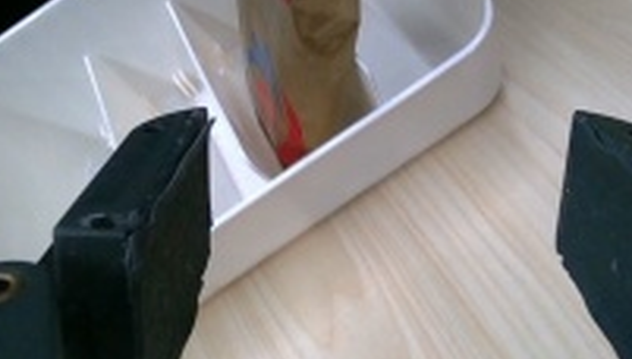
1. Is point (548, 127) less than 70 cm out from the lens? Write 1 for yes and 0 for no.
1
2. At which pixel can you see a white divided tray, and how far away, in centimetres? If it isn't there, say N/A.
(441, 86), 26.6 cm
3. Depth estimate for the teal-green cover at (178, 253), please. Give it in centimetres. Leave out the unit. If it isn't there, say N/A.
N/A
